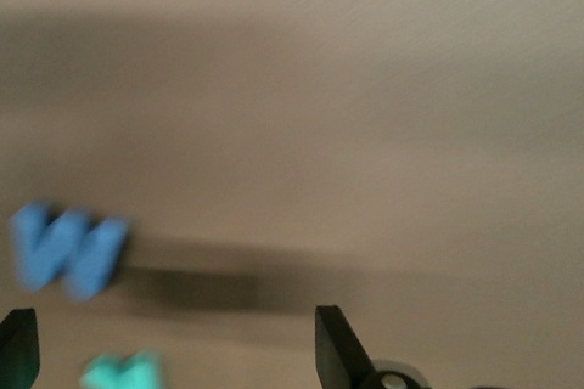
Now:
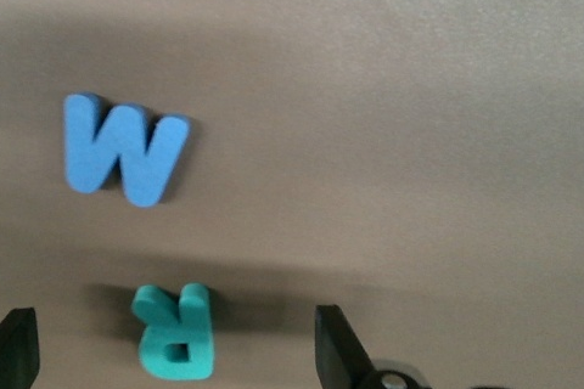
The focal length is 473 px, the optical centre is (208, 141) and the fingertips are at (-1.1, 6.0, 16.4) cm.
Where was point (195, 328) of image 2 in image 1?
out of view
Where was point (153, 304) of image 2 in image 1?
[104, 375]
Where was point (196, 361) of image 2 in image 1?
out of view
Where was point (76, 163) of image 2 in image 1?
[23, 267]
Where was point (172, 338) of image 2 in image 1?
out of view
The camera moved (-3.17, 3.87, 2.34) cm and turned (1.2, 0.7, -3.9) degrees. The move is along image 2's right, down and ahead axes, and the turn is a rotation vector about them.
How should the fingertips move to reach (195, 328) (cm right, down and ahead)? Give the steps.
In image 1: out of view, so can't triangulate
Depth by eye ≈ 16.2 cm
Right of the camera = (x − centre x) × depth / focal length = (195 − 208) × 16.2 / 473 = -0.4 cm
Down from the camera = (y − centre y) × depth / focal length = (328 − 141) × 16.2 / 473 = 6.4 cm
Offset = (right, down, depth) − fingertips = (-0.4, 6.4, 16.2) − (-1.1, 6.0, 16.4) = (0.7, 0.4, -0.2) cm
Between the fingers? yes
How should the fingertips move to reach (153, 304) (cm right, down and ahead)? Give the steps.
In image 1: (104, 375)
Lens distortion: small
Without the rotation = (104, 375) rotated by (-1.2, -0.7, 3.9) degrees = (81, 380)
Disparity in y = 380 − 304 = 76 px
Pixels from centre = 380 − 141 = 239 px
Depth = (focal length × move down − pixels from centre × move ahead) / disparity = (473 × 3.87 − 239 × 2.34) / 76 = (1830.51 − 559.26) / 76 = 1271.25 / 76 = 16.7 cm
Right of the camera = (x − centre x) × depth / focal length = (153 − 208) × 16.7 / 473 = -1.9 cm
Down from the camera = (y − centre y) × depth / focal length = (304 − 141) × 16.7 / 473 = 5.8 cm
Offset = (right, down, depth) − fingertips = (-1.9, 5.8, 16.7) − (-1.1, 6.0, 16.4) = (-0.8, -0.2, 0.3) cm
Between the fingers? yes
